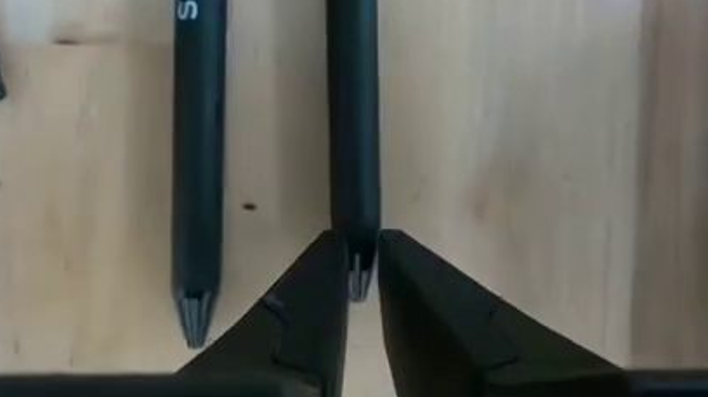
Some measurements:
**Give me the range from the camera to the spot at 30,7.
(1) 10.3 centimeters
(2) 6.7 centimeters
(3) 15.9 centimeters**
1

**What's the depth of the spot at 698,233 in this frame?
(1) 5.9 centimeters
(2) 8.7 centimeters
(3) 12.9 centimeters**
3

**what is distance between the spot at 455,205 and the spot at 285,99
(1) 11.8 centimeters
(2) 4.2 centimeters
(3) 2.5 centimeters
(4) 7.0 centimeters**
2

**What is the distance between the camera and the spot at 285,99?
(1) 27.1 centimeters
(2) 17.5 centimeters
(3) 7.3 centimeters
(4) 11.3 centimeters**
4

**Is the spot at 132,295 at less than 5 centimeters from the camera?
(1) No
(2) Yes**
1

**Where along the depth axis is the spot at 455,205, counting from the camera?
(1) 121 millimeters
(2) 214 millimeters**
1

